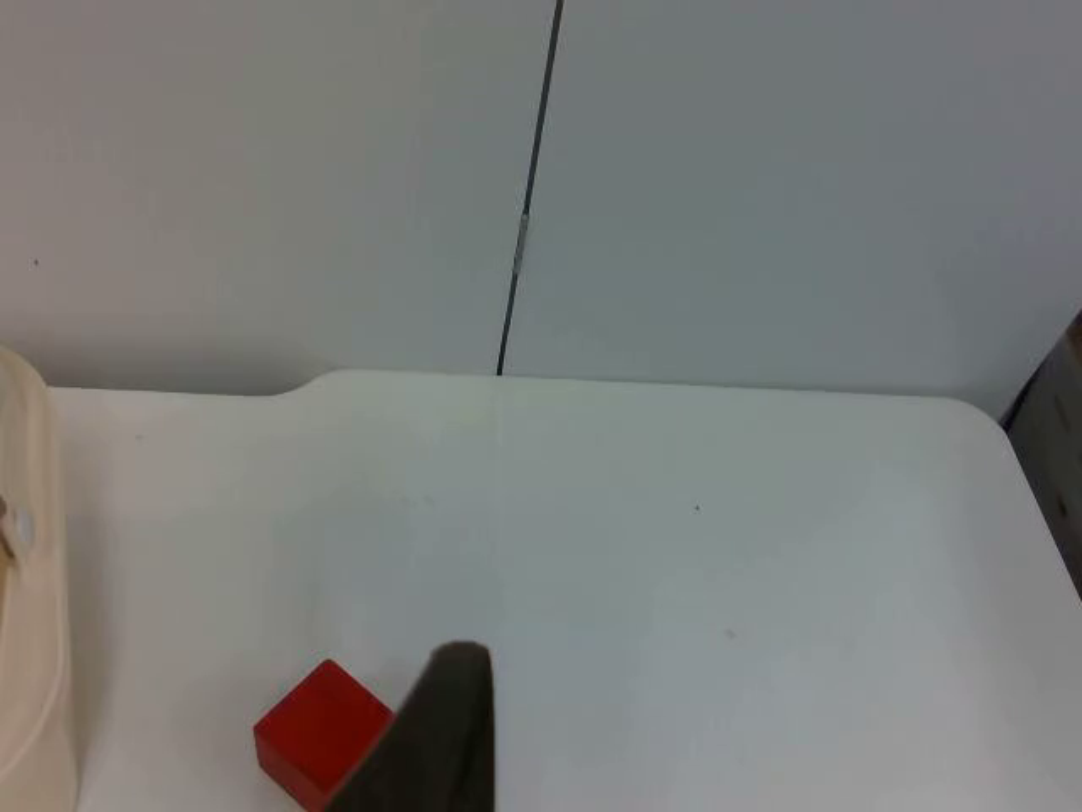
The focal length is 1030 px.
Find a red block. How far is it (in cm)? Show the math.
Position in the image: (322, 729)
Endpoints: (277, 782), (359, 683)
Apparent size = √((359 − 277)² + (782 − 683)²) = 129 px
Physical size ≈ 6.3 cm
Depth = focal length × physical size ÷ apparent size = 1030 × 6.3 ÷ 129 = 50.3 cm
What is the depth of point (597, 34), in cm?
53.8
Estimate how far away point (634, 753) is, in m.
0.561
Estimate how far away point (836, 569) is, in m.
0.662
